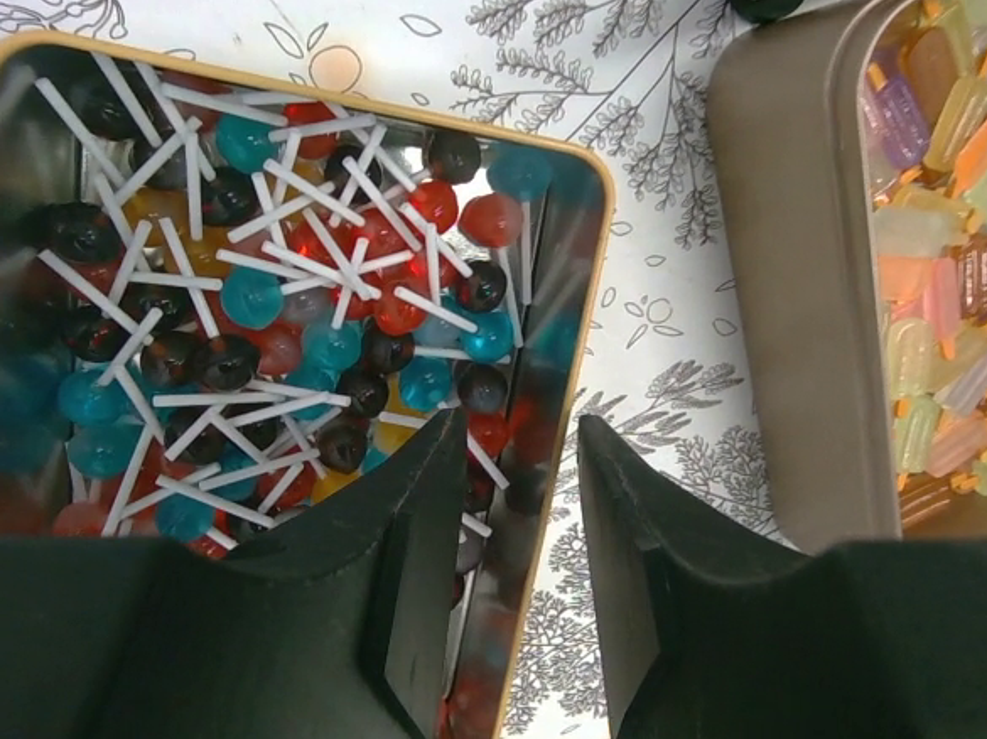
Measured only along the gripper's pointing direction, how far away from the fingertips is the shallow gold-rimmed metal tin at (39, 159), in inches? Close to 1.4 inches.
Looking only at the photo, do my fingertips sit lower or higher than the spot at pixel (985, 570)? In the photo, the fingertips appear higher than the spot at pixel (985, 570).
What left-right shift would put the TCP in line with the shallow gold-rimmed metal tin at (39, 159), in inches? Estimate: 4.0 inches to the left.
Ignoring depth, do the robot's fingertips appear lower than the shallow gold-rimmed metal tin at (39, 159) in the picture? Yes.
